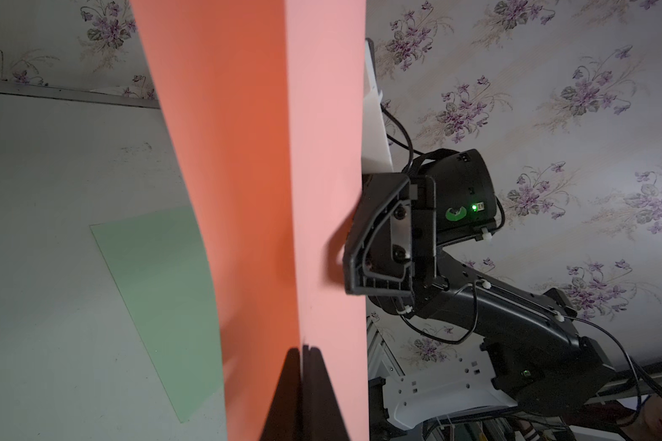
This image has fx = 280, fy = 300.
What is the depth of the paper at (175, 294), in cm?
43.9
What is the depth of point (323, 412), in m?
0.067
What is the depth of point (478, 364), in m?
0.436
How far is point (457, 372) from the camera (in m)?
0.458
